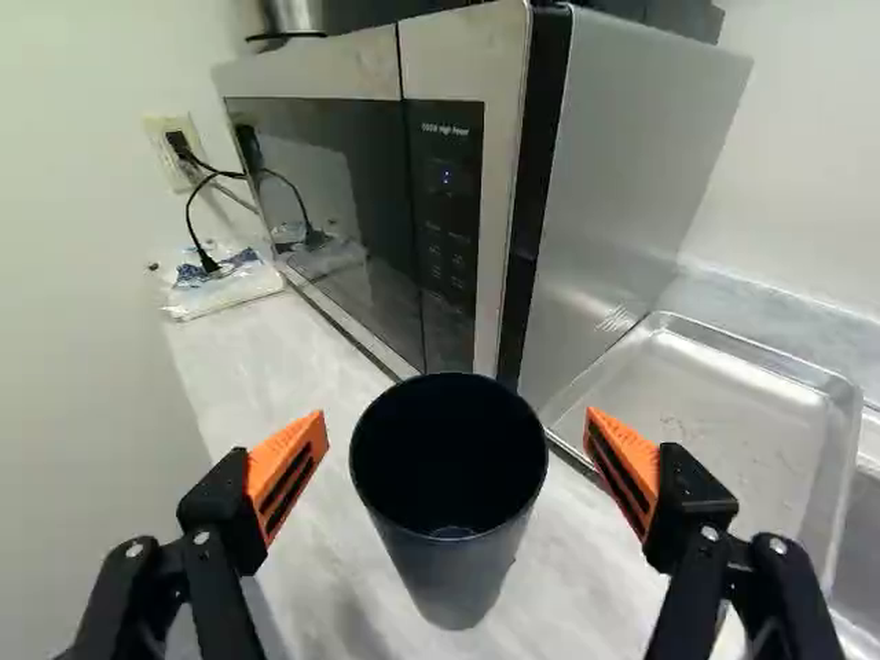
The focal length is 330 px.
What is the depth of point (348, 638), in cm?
21.6
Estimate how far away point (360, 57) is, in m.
0.20
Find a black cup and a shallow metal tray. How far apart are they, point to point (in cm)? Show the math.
Black cup: pixel (447, 459), depth ≈ 21.5 cm
Shallow metal tray: pixel (767, 420), depth ≈ 35.6 cm
Difference across the image ≈ 35.8 cm
Depth difference = 35.6 − 21.5 = 14.1 cm
Total distance = √(difference across the image² + depth difference²) = √(35.8² + 14.1²) = 38.5 cm
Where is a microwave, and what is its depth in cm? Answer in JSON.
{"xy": [477, 178], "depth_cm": 17.1}
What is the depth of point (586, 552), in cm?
25.3
